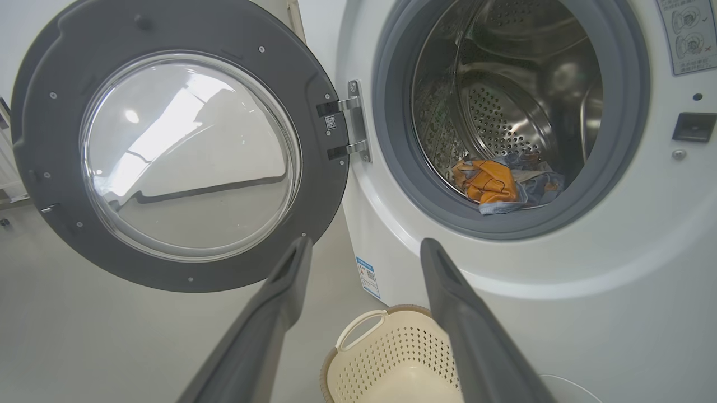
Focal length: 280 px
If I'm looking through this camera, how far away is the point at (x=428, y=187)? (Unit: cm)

Its depth is about 47.4 cm.

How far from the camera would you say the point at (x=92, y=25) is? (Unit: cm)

Somewhere near 31.0 cm.

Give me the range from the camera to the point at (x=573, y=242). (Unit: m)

The depth is 0.299 m.

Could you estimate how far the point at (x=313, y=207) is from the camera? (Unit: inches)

Depth: 19.7 in.

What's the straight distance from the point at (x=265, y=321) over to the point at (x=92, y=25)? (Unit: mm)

About 459 mm apart.

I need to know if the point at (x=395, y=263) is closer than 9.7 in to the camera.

No

